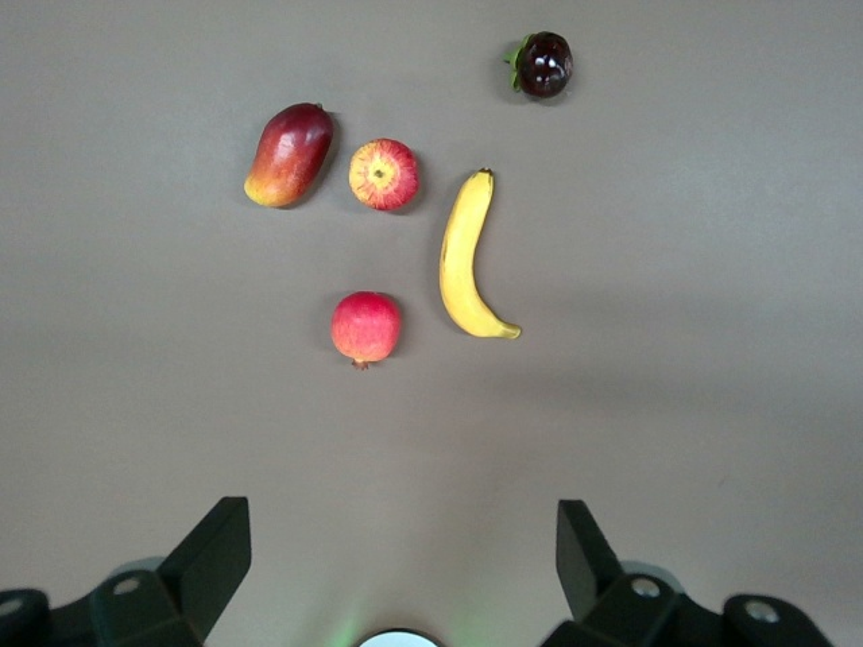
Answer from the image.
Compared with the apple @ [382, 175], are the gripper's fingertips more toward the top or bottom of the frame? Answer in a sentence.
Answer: The gripper's fingertips are closer to the bottom edge than the apple @ [382, 175].
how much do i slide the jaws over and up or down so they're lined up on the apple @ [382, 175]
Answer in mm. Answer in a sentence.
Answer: The in-plane displacement between the gripper axis and the apple @ [382, 175] amounts to 45mm to the left and 185mm up.
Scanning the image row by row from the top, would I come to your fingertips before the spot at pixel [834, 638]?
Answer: Yes.
